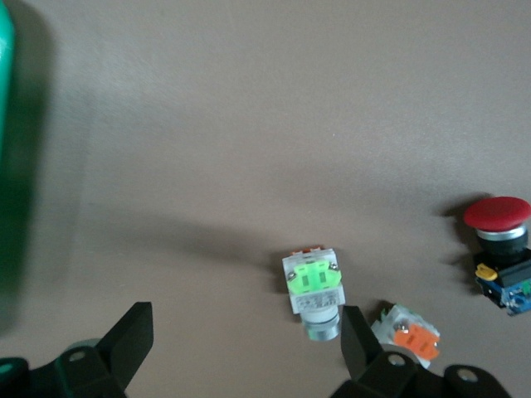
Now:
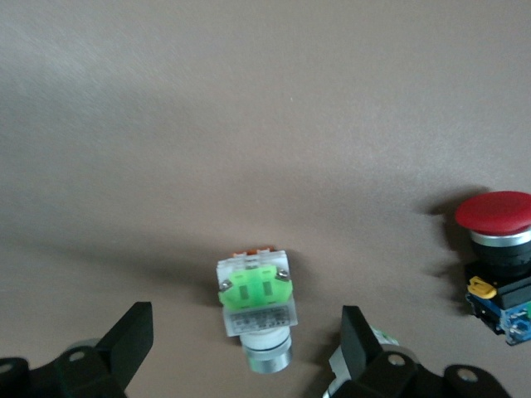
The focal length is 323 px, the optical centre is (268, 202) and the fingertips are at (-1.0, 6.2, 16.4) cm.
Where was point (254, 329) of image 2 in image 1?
[313, 308]
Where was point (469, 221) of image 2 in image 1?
[475, 222]
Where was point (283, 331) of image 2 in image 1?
[334, 308]
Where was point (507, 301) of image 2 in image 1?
[506, 281]
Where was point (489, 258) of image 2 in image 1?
[492, 249]
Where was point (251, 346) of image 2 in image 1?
[310, 320]
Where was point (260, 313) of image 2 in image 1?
[317, 295]
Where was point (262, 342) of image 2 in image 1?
[318, 317]
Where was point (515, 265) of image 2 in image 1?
[511, 254]
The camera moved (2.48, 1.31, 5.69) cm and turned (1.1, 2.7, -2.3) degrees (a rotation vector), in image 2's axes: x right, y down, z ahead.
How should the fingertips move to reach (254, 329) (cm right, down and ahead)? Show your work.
In image 1: (313, 308)
Lens distortion: small
Corrected for the turn = (313, 308) rotated by (-1.1, -2.7, 2.3) degrees = (293, 316)
Shift in x = 293 - 254 = 39 px
Pixels from centre = 293 - 268 = 25 px
Depth = (focal length * move right - pixels from centre * move ahead) / shift = (323 * 2.48 - 25 * 5.69) / 39 = (801.04 - 142.25) / 39 = 658.79 / 39 = 16.9 cm
Right of the camera = (x - centre x) * depth / focal length = (254 - 268) * 16.9 / 323 = -0.7 cm
Down from the camera = (y - centre y) * depth / focal length = (329 - 202) * 16.9 / 323 = 6.6 cm
Offset = (right, down, depth) - fingertips = (-0.7, 6.6, 16.9) - (-1.0, 6.2, 16.4) = (0.3, 0.4, 0.5) cm
Would the fingertips close on that exact spot? yes
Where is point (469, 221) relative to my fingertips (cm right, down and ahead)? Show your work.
In image 1: (475, 222)
Lens distortion: small, but there's too little parallax to triangulate reliably
Depth by eye ≈ 16.8 cm
Right of the camera = (x - centre x) * depth / focal length = (469 - 268) * 16.8 / 323 = 10.5 cm
Down from the camera = (y - centre y) * depth / focal length = (221 - 202) * 16.8 / 323 = 1.0 cm
Offset = (right, down, depth) - fingertips = (10.5, 1.0, 16.8) - (-1.0, 6.2, 16.4) = (11.5, -5.2, 0.4) cm
Would the fingertips close on that exact spot? no
